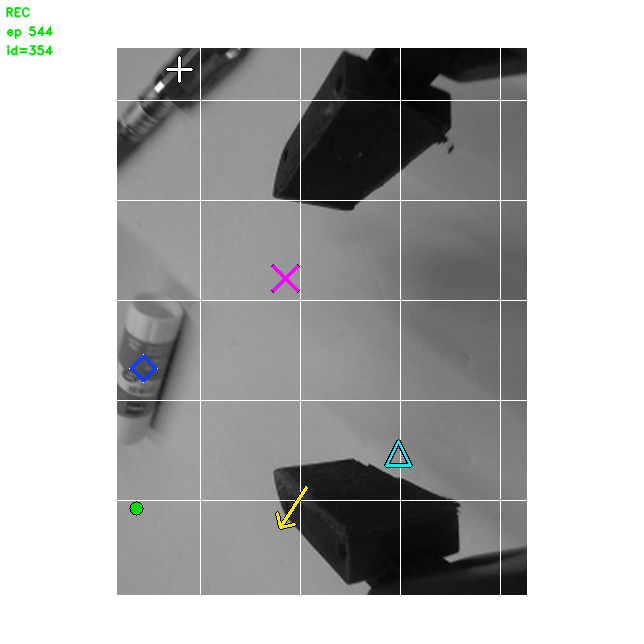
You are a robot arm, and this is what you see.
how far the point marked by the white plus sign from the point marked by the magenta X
Roughly 3.7 inches.
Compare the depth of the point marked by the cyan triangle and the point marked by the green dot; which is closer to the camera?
The nearer one is the point marked by the cyan triangle.
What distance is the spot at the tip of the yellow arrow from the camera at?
It's about 7.3 inches away.
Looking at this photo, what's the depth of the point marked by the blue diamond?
7.6 inches.
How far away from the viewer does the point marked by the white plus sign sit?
I'd say 6.3 inches.
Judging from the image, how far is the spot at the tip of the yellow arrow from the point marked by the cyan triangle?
Estimated: 3.4 inches.
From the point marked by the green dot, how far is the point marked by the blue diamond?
About 5.8 inches apart.
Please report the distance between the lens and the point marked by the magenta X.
Around 6.3 inches.
